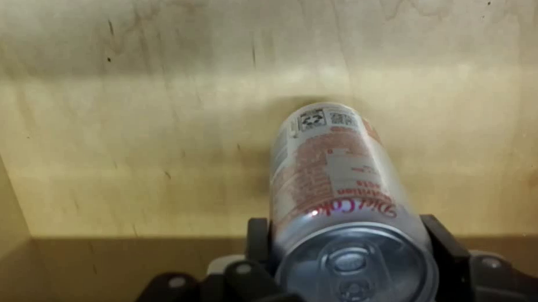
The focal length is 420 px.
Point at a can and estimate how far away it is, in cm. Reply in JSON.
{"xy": [335, 170], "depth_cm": 15.8}
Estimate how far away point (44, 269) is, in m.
0.304
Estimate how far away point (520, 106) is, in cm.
22.7
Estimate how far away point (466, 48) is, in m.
0.214
